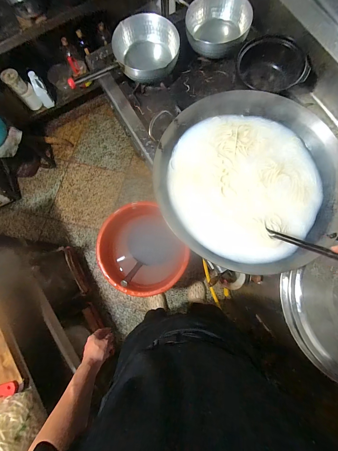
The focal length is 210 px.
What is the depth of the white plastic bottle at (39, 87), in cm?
138.1
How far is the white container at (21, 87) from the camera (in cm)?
131.5
